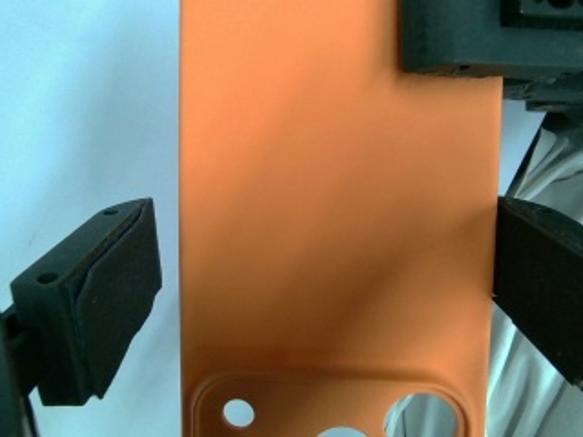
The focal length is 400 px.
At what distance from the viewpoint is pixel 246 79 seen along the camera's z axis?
0.078 metres

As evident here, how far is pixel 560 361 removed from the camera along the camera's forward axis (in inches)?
2.67

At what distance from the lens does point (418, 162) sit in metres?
0.080

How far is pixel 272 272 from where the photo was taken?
0.081 metres

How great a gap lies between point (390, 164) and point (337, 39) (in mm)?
27

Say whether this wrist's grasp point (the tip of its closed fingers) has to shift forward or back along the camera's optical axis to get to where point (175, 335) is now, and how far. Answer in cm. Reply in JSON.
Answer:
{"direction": "forward", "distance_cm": 6.5}

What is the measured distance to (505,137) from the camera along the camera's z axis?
229 millimetres

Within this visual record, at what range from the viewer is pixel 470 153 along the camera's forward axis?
80mm

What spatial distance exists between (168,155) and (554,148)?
278 millimetres

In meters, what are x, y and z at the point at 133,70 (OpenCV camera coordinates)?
(-0.064, -0.060, 0.160)

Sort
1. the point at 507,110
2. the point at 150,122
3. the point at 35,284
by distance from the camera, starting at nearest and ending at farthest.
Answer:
the point at 35,284, the point at 150,122, the point at 507,110

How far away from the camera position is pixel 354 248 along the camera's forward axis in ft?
0.265

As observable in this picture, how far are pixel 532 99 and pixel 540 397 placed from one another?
244mm

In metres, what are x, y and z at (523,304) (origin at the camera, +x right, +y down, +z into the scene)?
(0.045, 0.017, 0.076)

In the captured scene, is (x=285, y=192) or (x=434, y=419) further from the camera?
(x=434, y=419)

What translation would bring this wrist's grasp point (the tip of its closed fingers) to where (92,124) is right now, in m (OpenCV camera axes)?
(-0.090, -0.039, 0.045)

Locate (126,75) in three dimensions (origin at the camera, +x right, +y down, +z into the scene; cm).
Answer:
(-6.6, -5.8, 15.9)

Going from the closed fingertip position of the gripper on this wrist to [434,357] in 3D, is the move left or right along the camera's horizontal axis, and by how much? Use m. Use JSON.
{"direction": "right", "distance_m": 0.018}

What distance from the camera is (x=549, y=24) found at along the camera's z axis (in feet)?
0.253

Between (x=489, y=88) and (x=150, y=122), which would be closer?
(x=489, y=88)

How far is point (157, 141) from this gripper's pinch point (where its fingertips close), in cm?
9.3

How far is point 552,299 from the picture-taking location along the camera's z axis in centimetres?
6.8

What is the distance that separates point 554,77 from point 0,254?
186 millimetres

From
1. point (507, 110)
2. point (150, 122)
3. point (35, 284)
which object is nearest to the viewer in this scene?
point (35, 284)

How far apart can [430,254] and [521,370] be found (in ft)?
0.818

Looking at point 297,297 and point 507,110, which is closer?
point 297,297
